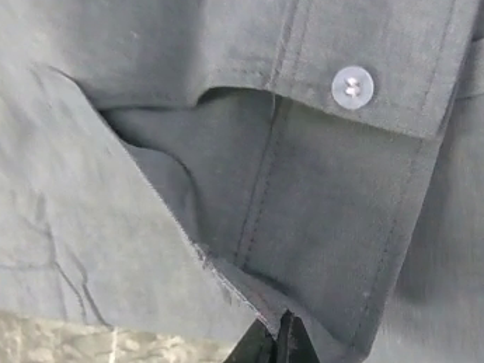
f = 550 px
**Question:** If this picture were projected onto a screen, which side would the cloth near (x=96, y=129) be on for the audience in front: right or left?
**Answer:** left

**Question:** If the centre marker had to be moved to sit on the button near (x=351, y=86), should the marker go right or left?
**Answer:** right

